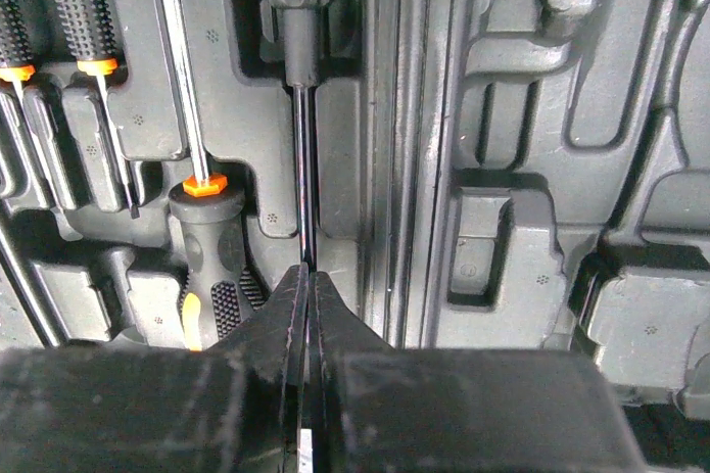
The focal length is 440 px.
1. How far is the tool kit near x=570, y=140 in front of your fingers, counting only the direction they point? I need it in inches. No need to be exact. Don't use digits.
one inch
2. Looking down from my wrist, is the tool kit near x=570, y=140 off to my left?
no
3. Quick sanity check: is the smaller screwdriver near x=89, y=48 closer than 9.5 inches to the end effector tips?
yes
